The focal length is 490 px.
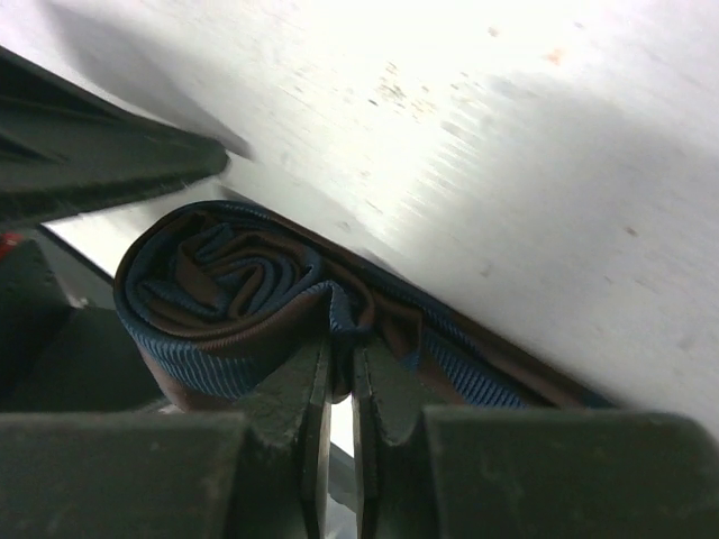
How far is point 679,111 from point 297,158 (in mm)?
78

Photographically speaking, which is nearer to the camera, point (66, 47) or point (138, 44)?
point (138, 44)

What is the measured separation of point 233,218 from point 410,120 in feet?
0.233

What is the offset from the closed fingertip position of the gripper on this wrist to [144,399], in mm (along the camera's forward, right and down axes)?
(17, -69, 27)

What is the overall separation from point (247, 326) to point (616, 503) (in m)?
0.099

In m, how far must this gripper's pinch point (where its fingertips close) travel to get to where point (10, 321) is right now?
0.118

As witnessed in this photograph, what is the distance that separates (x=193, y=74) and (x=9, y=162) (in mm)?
46

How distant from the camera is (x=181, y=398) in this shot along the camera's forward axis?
130mm

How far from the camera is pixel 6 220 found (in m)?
0.103

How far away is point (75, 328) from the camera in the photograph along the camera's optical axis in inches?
7.39

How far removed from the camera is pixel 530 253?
96mm

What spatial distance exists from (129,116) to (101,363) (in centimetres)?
9.7

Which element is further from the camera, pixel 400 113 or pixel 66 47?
pixel 66 47

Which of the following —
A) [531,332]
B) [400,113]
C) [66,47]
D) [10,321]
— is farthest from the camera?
[10,321]

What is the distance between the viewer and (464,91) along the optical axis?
80 mm

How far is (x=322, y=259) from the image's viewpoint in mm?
134

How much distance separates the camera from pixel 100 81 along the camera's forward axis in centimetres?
14.6

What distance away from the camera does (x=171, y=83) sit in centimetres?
12.6

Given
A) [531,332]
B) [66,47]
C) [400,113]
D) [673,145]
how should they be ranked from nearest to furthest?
[673,145]
[400,113]
[531,332]
[66,47]

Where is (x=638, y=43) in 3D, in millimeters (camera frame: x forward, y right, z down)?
(61, 35, -28)

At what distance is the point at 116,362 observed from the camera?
17.6 centimetres

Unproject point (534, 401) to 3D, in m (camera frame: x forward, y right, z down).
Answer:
(0.118, 0.042, 0.032)

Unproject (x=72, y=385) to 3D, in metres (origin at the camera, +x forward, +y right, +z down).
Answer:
(0.171, -0.102, 0.041)

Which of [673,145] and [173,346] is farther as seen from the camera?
[173,346]

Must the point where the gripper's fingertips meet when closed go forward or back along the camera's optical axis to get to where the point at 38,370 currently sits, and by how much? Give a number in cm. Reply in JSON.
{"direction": "forward", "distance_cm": 2.7}

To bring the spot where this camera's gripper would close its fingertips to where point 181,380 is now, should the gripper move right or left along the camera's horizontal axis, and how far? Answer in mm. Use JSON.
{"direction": "left", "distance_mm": 41}
